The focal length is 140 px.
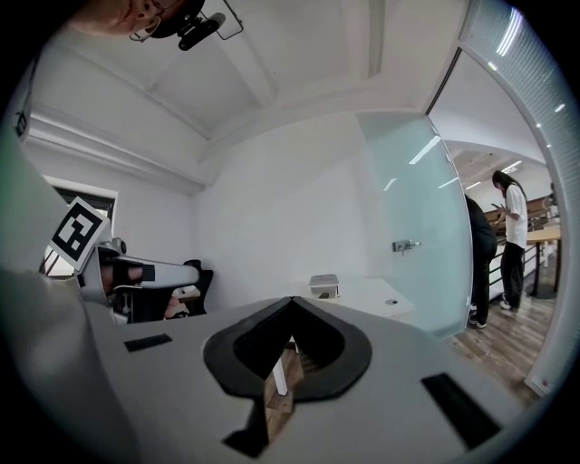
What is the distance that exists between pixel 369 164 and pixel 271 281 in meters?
1.472

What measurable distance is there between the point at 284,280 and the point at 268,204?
0.778 metres

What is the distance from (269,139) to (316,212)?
107.7 cm

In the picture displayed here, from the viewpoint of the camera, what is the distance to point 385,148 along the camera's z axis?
1.026 m

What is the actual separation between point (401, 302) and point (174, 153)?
2816mm

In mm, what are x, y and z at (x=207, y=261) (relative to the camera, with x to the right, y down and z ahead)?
(-1102, 400, 1596)

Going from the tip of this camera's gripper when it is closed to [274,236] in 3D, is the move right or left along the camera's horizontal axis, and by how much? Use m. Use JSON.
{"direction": "left", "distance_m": 0.167}

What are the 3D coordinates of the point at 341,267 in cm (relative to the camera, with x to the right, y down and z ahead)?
(43.0, 32.3, 113.1)

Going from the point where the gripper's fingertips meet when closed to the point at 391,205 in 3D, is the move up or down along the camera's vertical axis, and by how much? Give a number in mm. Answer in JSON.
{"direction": "up", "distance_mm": 273}

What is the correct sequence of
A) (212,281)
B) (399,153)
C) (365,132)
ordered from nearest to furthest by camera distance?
(399,153), (365,132), (212,281)

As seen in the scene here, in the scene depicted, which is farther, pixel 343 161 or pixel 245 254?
pixel 245 254

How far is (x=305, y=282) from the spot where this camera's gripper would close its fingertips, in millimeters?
1188

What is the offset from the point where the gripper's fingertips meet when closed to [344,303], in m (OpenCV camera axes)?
(0.308, 0.359, 0.590)

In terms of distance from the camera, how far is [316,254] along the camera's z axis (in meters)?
1.204

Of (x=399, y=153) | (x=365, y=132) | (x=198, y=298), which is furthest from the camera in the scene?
(x=198, y=298)

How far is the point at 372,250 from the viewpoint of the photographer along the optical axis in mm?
1064

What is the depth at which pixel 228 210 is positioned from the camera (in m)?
1.536

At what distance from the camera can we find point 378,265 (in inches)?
40.80

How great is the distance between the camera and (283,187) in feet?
4.427

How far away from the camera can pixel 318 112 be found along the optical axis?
135.6cm

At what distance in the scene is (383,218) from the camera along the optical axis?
1.048 m

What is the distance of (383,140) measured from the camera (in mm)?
1030

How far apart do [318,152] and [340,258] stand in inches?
41.47

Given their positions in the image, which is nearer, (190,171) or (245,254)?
(245,254)

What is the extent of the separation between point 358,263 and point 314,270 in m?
0.387

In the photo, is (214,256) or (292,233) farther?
(214,256)

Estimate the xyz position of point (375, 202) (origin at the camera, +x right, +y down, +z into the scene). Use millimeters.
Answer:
(734, -247, 1078)
